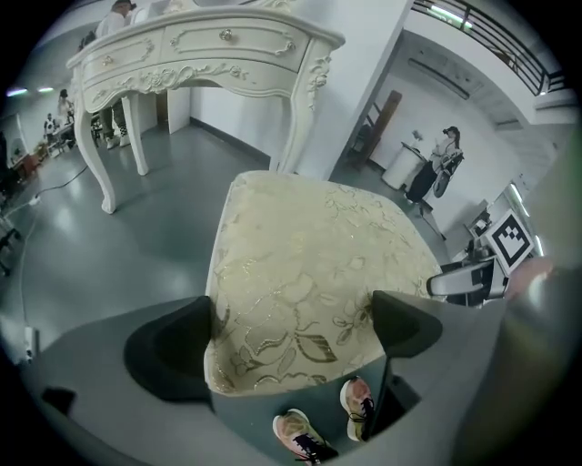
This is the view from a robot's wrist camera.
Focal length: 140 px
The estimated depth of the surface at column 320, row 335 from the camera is 8.2 centimeters.
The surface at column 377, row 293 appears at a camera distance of 9.4 centimeters.
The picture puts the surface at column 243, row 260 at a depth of 10.1 centimeters.
